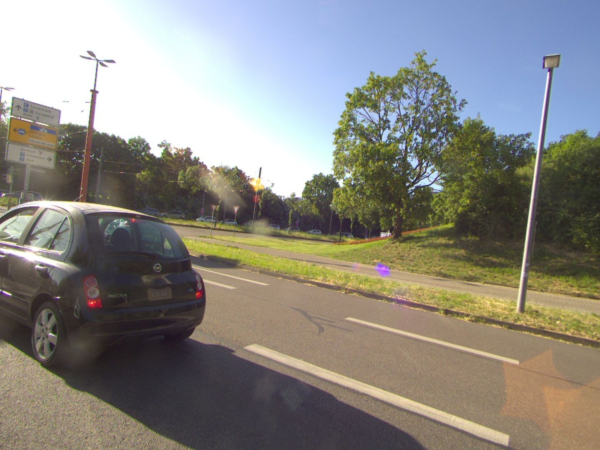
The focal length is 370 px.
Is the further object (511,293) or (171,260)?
(511,293)

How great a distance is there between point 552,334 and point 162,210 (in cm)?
7344

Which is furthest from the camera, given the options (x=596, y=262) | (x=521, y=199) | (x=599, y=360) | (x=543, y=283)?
(x=521, y=199)

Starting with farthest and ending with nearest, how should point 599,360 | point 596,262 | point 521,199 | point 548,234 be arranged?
point 521,199, point 548,234, point 596,262, point 599,360

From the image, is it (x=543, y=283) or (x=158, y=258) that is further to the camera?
(x=543, y=283)

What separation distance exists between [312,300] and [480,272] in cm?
1090

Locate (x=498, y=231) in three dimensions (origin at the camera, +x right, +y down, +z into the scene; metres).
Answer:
(10.88, 0.38, 20.11)

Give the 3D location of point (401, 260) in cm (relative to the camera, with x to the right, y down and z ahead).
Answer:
(556, 188, 2016)

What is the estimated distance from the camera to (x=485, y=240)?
20.4 metres

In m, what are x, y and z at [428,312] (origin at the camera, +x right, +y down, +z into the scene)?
(3.23, 2.11, 9.23)

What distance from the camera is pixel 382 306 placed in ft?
30.1

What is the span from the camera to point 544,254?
17337 mm

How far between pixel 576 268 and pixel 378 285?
1000 cm

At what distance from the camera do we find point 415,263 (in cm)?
1892

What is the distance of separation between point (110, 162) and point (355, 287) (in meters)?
63.9

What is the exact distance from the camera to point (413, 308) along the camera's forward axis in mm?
9481

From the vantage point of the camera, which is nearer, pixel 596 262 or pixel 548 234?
pixel 596 262

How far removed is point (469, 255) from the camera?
1867cm

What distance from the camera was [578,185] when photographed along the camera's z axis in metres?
18.9

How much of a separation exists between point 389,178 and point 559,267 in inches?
336

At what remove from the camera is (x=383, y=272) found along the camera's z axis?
16.6m

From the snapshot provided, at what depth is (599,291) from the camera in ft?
44.4

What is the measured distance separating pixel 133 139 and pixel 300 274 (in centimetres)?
7347
